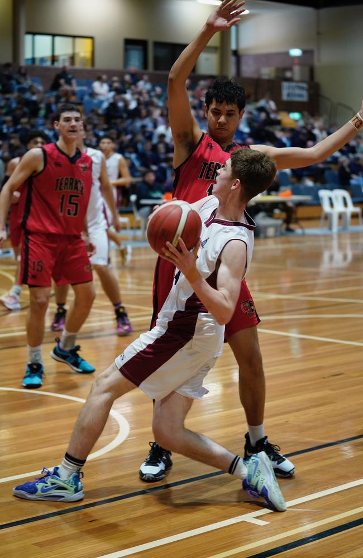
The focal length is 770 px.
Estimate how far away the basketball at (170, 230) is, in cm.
264.8
